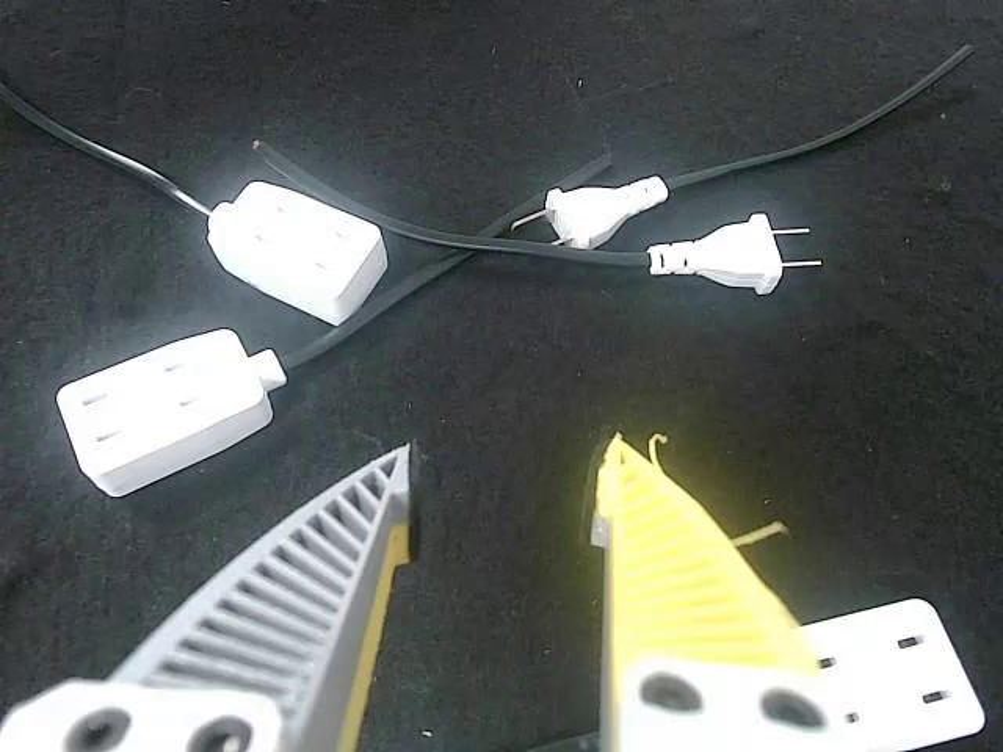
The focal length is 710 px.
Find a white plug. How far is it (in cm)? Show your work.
Location: (148, 415)
Endpoints: (154, 349), (198, 461)
Apparent size = √((198 − 154)² + (461 − 349)²) = 120 px
Real size ≈ 3.3 cm
Depth = focal length × real size / apparent size = 710 × 3.3 / 120 = 19.5 cm
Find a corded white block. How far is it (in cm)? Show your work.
Location: (315, 257)
Endpoints: (214, 210), (375, 284)
Apparent size = √((375 − 214)² + (284 − 210)²) = 177 px
Real size ≈ 5.5 cm
Depth = focal length × real size / apparent size = 710 × 5.5 / 177 = 22.1 cm
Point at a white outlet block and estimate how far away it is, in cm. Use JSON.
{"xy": [900, 688], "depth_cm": 15.7}
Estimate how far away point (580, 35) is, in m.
0.281
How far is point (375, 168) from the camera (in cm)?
25.2
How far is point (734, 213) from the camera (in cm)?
23.9
